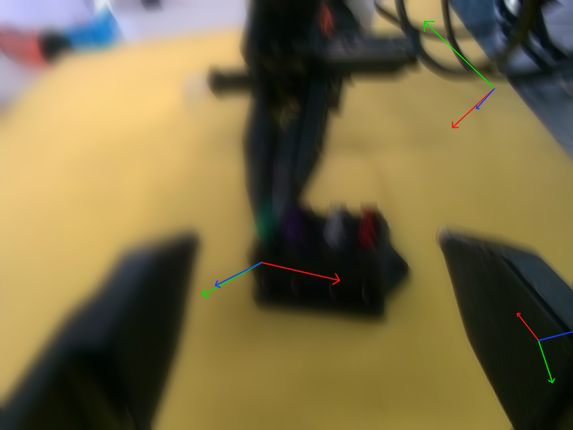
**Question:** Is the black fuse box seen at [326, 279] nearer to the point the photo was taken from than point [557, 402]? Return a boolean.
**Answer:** false

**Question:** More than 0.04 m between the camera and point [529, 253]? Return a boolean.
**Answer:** true

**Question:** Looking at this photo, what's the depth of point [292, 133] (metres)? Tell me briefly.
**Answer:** It's about 0.161 m away.

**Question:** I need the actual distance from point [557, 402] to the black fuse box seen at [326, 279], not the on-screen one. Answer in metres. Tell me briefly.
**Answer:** Just about 0.099 m.

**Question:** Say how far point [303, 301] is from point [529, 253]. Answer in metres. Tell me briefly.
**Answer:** Approximately 0.103 m.

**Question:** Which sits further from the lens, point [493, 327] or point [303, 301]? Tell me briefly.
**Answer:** Point [303, 301], I'd say.

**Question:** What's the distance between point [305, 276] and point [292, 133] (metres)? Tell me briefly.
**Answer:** It comes to 0.064 m.

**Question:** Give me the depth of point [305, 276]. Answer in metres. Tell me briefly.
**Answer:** It's about 0.158 m away.

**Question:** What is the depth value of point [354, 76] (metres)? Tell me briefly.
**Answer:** Point [354, 76] sits about 0.166 m away.

